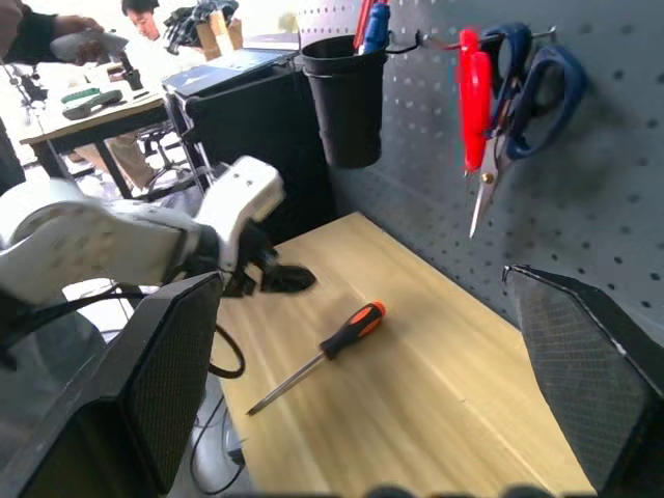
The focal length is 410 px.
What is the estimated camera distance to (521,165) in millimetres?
343

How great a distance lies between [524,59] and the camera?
27.0 cm

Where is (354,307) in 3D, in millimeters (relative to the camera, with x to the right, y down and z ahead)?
(31, 72, 490)

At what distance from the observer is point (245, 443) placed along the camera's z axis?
37.0 cm

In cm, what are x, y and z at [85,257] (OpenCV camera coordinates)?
(-15.4, 0.6, 25.3)

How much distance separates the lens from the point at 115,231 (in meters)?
0.263

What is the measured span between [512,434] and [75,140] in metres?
1.317

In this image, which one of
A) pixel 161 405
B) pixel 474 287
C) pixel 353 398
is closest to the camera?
pixel 161 405

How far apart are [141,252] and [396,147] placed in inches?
13.61

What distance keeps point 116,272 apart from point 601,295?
27.8 cm

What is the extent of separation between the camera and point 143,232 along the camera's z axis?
28.1cm

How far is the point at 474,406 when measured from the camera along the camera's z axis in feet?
1.163

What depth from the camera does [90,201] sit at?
9.98 inches

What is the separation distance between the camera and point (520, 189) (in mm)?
358

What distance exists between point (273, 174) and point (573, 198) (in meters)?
0.247

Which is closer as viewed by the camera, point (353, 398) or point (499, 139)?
point (499, 139)

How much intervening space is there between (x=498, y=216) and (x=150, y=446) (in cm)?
39.7

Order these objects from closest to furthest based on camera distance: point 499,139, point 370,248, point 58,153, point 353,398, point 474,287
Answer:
point 499,139 → point 353,398 → point 474,287 → point 370,248 → point 58,153

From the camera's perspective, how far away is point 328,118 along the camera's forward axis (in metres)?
0.416

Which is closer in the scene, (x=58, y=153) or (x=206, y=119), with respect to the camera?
(x=206, y=119)

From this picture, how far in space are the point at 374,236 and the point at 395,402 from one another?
28.4 centimetres

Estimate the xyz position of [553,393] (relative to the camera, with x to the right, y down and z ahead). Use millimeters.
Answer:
(46, 30, 83)

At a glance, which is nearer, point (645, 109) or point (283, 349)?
point (645, 109)
